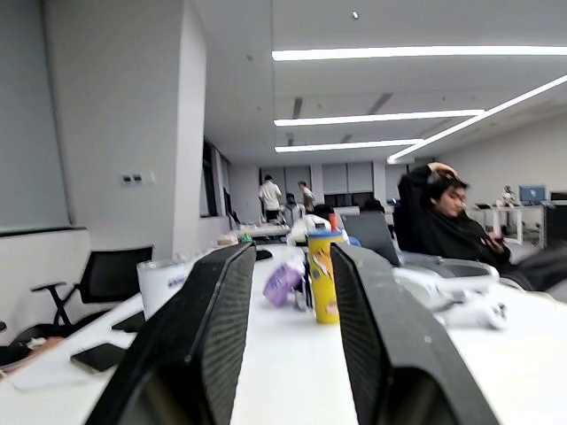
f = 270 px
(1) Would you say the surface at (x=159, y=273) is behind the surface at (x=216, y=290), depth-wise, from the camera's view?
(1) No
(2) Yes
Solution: (2) Yes
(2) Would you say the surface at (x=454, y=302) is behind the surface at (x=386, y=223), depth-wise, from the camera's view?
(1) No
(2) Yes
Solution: (1) No
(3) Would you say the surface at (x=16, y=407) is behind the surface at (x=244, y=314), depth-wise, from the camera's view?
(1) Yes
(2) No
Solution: (1) Yes
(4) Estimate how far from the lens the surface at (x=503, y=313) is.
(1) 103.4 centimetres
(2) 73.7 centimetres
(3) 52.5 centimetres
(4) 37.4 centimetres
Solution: (3) 52.5 centimetres
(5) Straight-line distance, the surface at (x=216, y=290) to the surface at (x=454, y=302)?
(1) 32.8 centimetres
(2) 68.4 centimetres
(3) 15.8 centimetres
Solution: (2) 68.4 centimetres
